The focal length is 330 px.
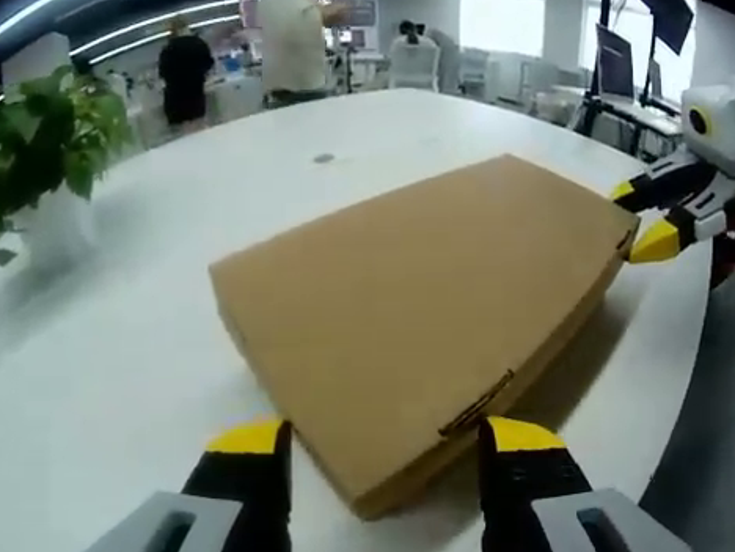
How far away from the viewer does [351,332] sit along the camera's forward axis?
0.443ft

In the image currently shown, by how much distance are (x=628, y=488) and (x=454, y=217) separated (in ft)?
0.73

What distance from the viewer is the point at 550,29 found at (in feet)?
10.80

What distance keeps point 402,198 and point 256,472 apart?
18.7 centimetres

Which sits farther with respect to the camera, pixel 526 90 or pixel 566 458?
pixel 526 90

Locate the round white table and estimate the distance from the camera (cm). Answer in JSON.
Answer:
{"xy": [109, 357], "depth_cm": 24.0}

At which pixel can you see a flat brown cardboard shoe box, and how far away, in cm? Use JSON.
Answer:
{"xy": [423, 301], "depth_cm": 14.7}

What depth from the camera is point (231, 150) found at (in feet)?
2.17

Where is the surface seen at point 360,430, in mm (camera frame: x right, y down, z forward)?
(-3, 51, 102)

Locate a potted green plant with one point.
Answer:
(30, 161)

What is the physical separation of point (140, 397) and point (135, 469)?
6.4 centimetres

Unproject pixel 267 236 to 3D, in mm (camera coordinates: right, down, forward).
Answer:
(-116, -45, 373)

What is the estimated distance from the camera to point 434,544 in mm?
136

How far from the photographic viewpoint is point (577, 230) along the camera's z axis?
0.638 ft

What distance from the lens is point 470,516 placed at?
147mm

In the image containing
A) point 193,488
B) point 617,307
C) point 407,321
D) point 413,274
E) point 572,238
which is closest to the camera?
point 193,488

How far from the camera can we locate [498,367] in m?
0.12

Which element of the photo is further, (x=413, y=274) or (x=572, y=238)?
(x=572, y=238)

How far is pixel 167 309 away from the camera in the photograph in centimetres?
28.8

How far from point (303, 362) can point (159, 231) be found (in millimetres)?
407
